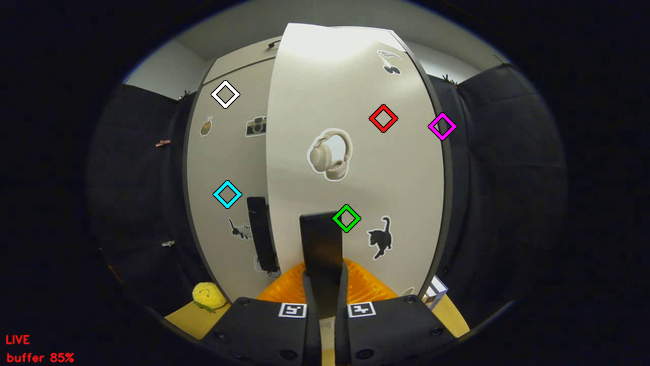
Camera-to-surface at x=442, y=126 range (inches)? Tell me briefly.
Roughly 6.0 inches from the viewpoint.
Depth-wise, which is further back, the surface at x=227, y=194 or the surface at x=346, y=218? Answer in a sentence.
I think the surface at x=227, y=194.
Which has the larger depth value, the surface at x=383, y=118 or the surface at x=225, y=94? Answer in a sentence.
It would be the surface at x=225, y=94.
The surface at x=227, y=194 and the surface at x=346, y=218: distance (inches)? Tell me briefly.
Looks like 7.0 inches.
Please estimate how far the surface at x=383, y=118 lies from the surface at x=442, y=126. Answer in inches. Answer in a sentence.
They're about 3.4 inches apart.
